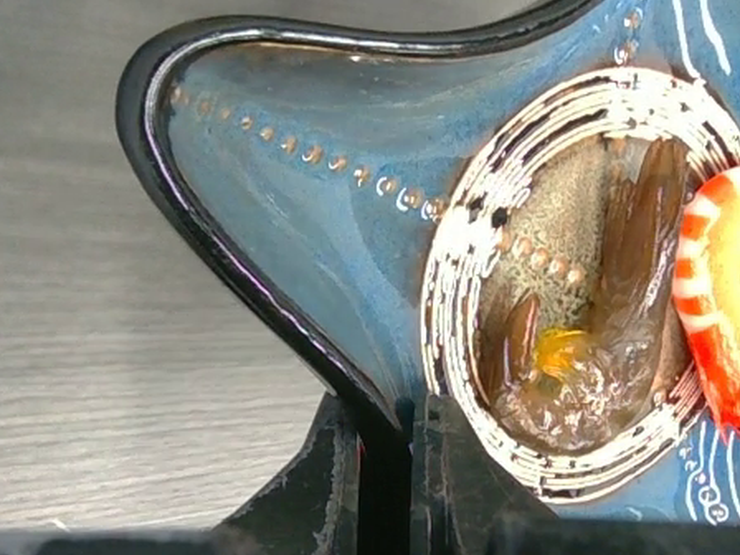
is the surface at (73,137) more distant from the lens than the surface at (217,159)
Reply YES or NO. YES
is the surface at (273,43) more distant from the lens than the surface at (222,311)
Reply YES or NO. NO
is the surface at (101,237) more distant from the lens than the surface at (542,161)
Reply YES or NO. YES
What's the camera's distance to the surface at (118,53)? ~0.223 m
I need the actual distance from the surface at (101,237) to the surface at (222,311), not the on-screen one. ~0.046 m
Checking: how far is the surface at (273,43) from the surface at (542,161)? ~0.062 m
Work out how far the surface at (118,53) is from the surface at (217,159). ~0.126 m
